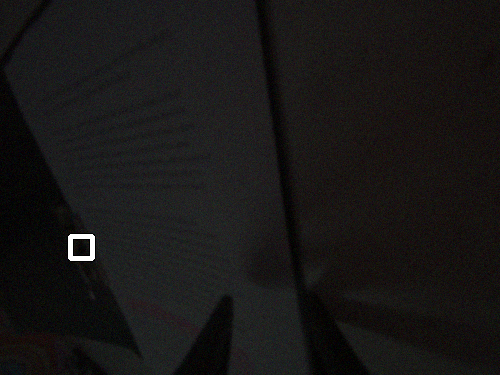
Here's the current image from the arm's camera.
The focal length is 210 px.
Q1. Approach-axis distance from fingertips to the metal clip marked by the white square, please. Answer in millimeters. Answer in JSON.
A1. {"estimate_mm": 92}

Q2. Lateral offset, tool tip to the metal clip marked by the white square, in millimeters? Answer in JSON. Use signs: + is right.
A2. {"right_mm": -171}

